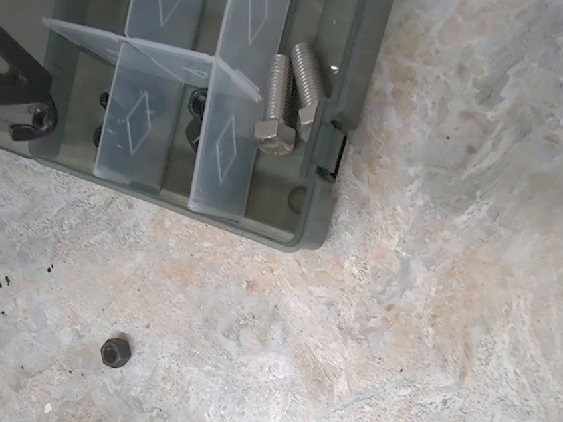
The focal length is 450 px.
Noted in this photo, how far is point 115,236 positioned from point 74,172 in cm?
5.7

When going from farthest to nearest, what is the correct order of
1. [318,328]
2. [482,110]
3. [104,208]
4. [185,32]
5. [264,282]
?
[104,208] → [185,32] → [264,282] → [318,328] → [482,110]

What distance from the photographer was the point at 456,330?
23.6 centimetres

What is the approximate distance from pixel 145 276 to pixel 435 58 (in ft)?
0.76

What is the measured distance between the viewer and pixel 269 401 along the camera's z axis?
279mm

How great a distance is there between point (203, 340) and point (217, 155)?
0.12 meters

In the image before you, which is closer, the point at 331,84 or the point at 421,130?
the point at 421,130

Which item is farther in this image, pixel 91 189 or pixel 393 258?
pixel 91 189

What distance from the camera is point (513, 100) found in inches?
9.59

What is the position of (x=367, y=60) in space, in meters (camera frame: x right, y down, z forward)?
(0.049, -0.074, 0.263)

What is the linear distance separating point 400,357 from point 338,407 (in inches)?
1.95

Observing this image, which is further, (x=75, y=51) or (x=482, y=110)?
(x=75, y=51)

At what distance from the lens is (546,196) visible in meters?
0.23

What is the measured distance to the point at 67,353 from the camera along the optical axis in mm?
357

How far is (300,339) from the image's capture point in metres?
0.28

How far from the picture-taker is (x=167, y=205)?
276 millimetres

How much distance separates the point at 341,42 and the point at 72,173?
182 mm

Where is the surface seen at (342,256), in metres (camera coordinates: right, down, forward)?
(0.038, 0.028, 0.272)

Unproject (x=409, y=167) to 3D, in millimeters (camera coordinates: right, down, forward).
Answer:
(75, -22, 263)

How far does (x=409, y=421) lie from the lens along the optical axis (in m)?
0.24

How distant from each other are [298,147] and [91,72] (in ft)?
0.58

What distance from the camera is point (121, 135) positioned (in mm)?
297

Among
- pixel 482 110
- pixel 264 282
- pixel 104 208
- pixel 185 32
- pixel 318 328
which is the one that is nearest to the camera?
pixel 482 110
